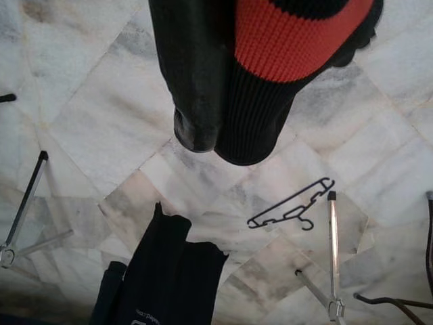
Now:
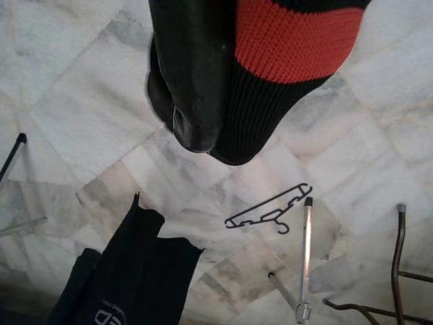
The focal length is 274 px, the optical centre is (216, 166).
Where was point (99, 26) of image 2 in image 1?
[108, 39]
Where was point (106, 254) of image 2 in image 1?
[133, 264]
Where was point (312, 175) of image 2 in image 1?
[334, 168]
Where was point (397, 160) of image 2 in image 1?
[423, 146]
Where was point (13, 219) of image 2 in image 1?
[41, 234]
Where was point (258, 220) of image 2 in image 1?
[281, 218]
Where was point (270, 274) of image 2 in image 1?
[297, 271]
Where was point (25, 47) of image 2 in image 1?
[40, 68]
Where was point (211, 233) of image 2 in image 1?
[234, 235]
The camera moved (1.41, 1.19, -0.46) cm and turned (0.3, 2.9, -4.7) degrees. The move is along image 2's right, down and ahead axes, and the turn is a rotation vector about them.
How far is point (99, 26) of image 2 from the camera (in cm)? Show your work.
In image 1: (108, 39)
Lens distortion: small
Without the rotation = (108, 39) rotated by (-0.3, -2.9, 4.7) degrees = (103, 29)
Shift in x = 103 - 99 = 4 px, too small to triangulate
Depth ~ 75.1 cm
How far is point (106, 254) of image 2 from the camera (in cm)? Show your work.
In image 1: (133, 264)
Lens distortion: small
Without the rotation = (133, 264) rotated by (-0.3, -2.9, 4.7) degrees = (109, 260)
Shift in y = 260 - 254 = 6 px, too small to triangulate
Depth ~ 69.3 cm
